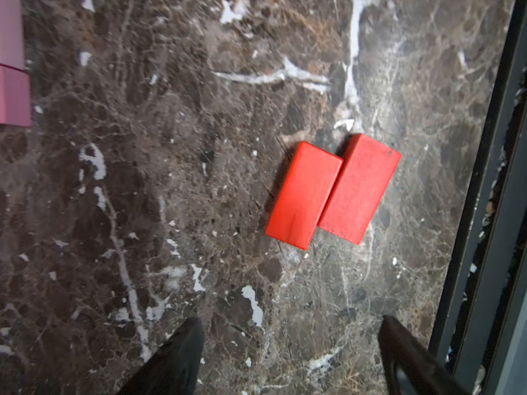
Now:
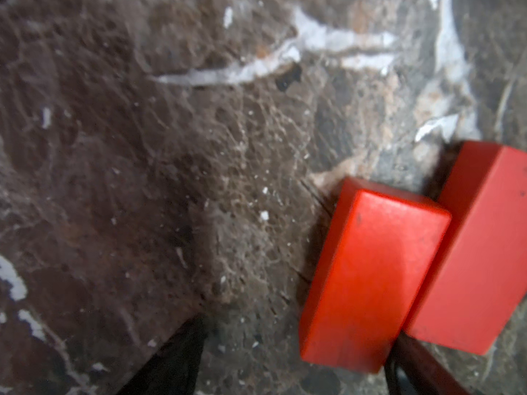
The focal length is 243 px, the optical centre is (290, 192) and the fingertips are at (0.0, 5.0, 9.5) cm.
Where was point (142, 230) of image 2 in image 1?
[186, 149]
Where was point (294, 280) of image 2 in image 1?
[265, 194]
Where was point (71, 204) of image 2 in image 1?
[151, 127]
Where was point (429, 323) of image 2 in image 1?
[330, 220]
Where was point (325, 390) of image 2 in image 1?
[272, 274]
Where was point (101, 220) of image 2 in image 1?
[165, 139]
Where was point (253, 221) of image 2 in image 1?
[248, 155]
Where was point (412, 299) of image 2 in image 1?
[324, 203]
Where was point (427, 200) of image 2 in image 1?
[336, 156]
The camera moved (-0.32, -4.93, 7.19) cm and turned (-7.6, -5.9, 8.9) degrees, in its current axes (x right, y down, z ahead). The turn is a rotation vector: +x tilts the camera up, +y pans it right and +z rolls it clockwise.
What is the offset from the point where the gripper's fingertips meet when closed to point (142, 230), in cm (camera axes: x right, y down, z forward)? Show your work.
Match in image 1: (186, 149)
Lens distortion: small
With the camera's turn undone = (186, 149) rotated by (7.6, 5.9, -8.9) degrees = (204, 132)
Shift in y = 132 − 230 = -98 px
Pixels from centre = 132 − 192 = -60 px
Depth = (focal length × move down − pixels from centre × move ahead) / shift = (243 × (-4.93) − (-60) × 7.19) / (-98) = (-1197.99 − (-431.4)) / (-98) = -766.59 / (-98) = 7.8 cm
Right of the camera = (x − centre x) × depth / focal length = (142 − 290) × 7.8 / 243 = -4.8 cm
Down from the camera = (y − centre y) × depth / focal length = (230 − 192) × 7.8 / 243 = 1.2 cm
Offset = (right, down, depth) − fingertips = (-4.8, 1.2, 7.8) − (0.0, 5.0, 9.5) = (-4.8, -3.8, -1.7) cm
If I closed now, would that point be between the fingertips? no
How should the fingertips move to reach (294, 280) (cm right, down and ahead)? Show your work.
Match in image 1: (265, 194)
Lens distortion: small
With the camera's turn undone = (265, 194) rotated by (7.6, 5.9, -8.9) degrees = (288, 164)
Shift in y = 164 − 280 = -116 px
Pixels from centre = 164 − 192 = -28 px
Depth = (focal length × move down − pixels from centre × move ahead) / shift = (243 × (-4.93) − (-28) × 7.19) / (-116) = (-1197.99 − (-201.32)) / (-116) = -996.67 / (-116) = 8.6 cm
Right of the camera ≈ 0.2 cm
Down from the camera ≈ 2.9 cm
Offset = (right, down, depth) − fingertips = (0.2, 2.9, 8.6) − (0.0, 5.0, 9.5) = (0.2, -2.1, -0.9) cm
If I closed now, would that point be between the fingertips? no
